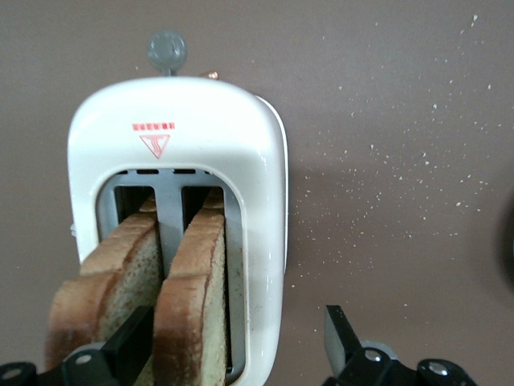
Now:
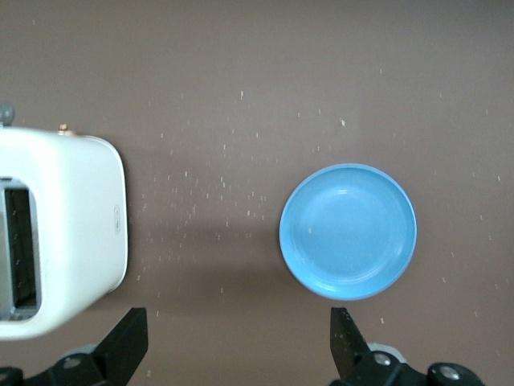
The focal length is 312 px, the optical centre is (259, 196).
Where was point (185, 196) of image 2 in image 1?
[368, 178]
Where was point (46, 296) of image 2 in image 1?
[254, 356]
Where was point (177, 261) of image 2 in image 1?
[348, 266]
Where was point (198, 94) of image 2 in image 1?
[403, 21]
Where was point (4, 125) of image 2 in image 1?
[171, 74]
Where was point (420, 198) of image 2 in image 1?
out of view
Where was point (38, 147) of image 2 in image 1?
[245, 113]
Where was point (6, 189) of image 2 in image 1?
[184, 187]
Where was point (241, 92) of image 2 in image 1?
[474, 16]
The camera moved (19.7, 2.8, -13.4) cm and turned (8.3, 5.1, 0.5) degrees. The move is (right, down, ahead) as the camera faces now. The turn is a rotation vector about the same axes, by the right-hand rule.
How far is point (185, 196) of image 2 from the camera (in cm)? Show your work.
Same point in image 1: (368, 178)
Lens distortion: small
With the camera's turn undone = (368, 178) rotated by (-8.3, -5.1, -0.5) degrees = (338, 222)
Shift in x = 338 − 185 = 153 px
Pixels from centre = 338 − 259 = 79 px
Depth = (focal length × move right − pixels from centre × move ahead) / shift = (312 × 19.7 − 79 × (-13.4)) / 153 = (6146.4 − (-1058.6)) / 153 = 7205 / 153 = 47.1 cm
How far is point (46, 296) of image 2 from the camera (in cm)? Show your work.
Same point in image 1: (254, 356)
Lens distortion: small
With the camera's turn undone = (254, 356) rotated by (-8.3, -5.1, -0.5) degrees = (226, 419)
Shift in x = 226 − 46 = 180 px
Pixels from centre = 226 − 259 = -33 px
Depth = (focal length × move right − pixels from centre × move ahead) / shift = (312 × 19.7 − (-33) × (-13.4)) / 180 = (6146.4 − 442.2) / 180 = 5704.2 / 180 = 31.7 cm
